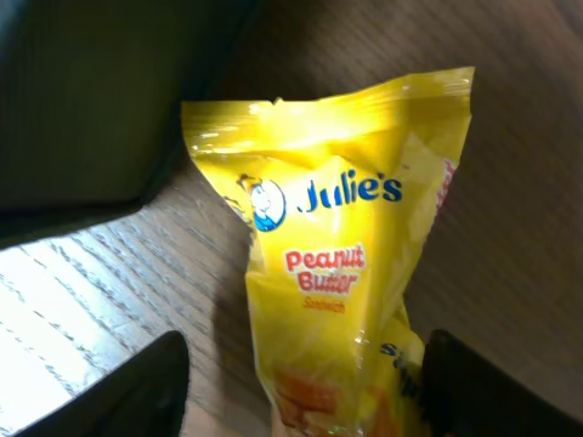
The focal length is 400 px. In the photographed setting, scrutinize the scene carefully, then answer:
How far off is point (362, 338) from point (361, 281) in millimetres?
11

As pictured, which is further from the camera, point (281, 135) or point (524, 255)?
point (524, 255)

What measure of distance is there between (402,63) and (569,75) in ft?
0.186

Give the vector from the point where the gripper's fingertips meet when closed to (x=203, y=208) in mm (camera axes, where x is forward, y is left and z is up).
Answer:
(16, 27, 37)

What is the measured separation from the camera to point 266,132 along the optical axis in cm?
8.5

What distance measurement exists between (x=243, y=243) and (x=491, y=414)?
72mm

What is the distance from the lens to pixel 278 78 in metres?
0.111

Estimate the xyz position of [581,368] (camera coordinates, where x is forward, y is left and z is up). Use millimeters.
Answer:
(132, -100, -52)

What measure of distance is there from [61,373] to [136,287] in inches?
1.23

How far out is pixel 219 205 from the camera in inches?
4.37

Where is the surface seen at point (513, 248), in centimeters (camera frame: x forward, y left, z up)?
(12.5, -7.1, -1.0)

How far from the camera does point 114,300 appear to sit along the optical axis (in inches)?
4.31

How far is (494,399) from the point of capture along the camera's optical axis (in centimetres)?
6.1

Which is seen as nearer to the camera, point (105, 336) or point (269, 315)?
point (269, 315)

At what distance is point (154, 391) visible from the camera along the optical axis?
76mm

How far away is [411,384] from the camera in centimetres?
8.6

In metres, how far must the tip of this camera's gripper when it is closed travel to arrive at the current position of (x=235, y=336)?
0.027

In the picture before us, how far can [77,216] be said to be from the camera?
66mm

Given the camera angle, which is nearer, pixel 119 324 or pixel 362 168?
pixel 362 168

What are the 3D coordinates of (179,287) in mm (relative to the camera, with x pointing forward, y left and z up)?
(111, 31, -19)

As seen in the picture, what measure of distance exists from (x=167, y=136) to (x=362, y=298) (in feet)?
0.199

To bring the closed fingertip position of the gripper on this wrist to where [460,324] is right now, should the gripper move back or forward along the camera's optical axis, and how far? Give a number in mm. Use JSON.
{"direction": "forward", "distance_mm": 29}

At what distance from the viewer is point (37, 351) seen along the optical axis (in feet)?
0.354

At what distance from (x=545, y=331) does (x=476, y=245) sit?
0.131 feet

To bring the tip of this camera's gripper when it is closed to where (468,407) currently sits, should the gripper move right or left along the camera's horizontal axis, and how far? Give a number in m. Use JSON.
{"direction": "right", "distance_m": 0.030}
